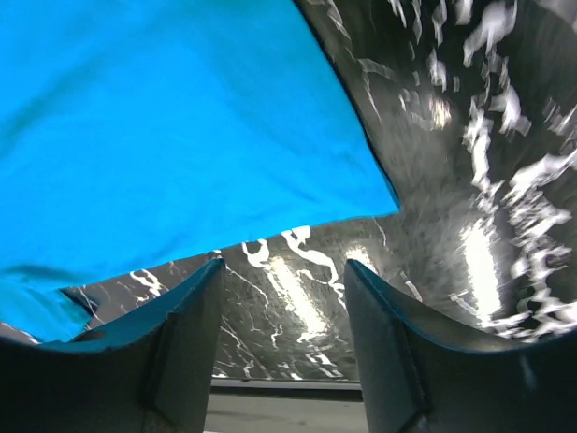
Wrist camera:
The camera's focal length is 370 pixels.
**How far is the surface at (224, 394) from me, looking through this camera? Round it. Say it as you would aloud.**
Forty-six centimetres.

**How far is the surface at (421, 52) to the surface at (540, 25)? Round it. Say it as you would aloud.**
Four centimetres.

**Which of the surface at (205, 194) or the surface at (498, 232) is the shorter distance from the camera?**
The surface at (498, 232).

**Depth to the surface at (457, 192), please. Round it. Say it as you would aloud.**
Twenty centimetres.

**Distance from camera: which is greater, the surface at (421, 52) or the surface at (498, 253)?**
The surface at (498, 253).

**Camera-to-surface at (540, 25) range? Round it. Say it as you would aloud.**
Fourteen centimetres.

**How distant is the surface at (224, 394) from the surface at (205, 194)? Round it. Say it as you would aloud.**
Thirty-three centimetres.

